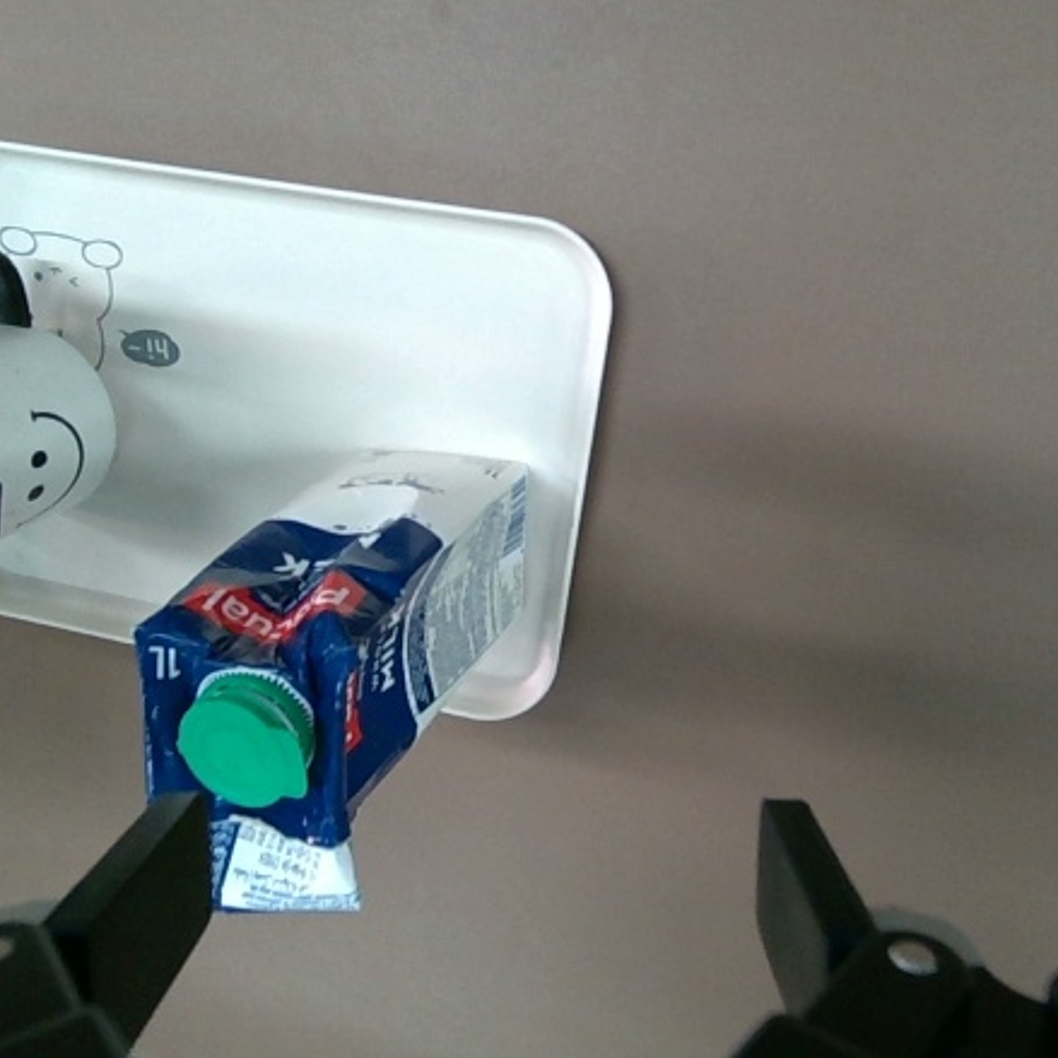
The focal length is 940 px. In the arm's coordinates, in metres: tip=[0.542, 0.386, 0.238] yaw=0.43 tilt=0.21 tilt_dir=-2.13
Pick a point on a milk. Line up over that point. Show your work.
Milk: pixel (338, 639)
Where the gripper would land: (627, 492)
Error right in the picture ≈ -0.056 m
Error up in the picture ≈ 0.003 m
Picture right, in the arm's axes = (cos(yaw), sin(yaw)) = (cos(0.43), sin(0.43)) = (0.909, 0.417)
Picture up, in the arm's axes = (-sin(yaw), cos(yaw)) = (-0.417, 0.909)
Move = error right · picture right + error up · picture up = -0.056 · (0.909, 0.417) + 0.003 · (-0.417, 0.909) = (-0.052, -0.021) m
New position = tip + move = (0.542, 0.386) + (-0.052, -0.021) = (0.490, 0.365) m
Distance to move = √((-0.052)² + (-0.021)²) = 0.056 m
Already lined up (within 0.02 m)? 0.056 ≥ 0.02, so no
